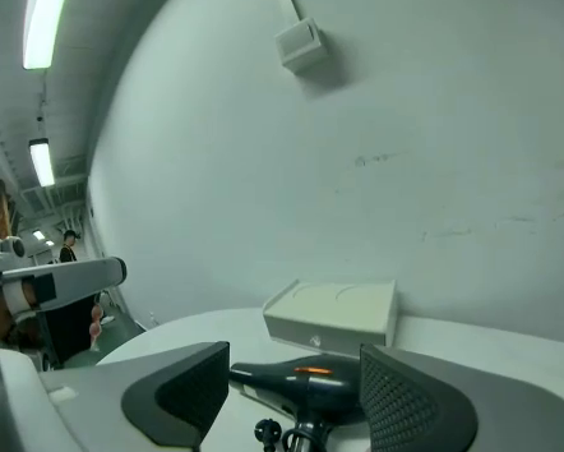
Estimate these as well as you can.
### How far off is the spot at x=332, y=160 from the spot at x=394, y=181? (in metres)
roughly 0.125 m

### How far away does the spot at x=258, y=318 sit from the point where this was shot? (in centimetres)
Close to 47.6 cm.

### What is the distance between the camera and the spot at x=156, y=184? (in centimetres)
That's 78.1 cm.

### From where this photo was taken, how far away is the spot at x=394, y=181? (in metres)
Roughly 0.312 m from the viewpoint.

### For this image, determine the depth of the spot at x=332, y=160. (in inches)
Depth: 14.5 in.

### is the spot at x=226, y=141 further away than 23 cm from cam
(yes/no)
Yes

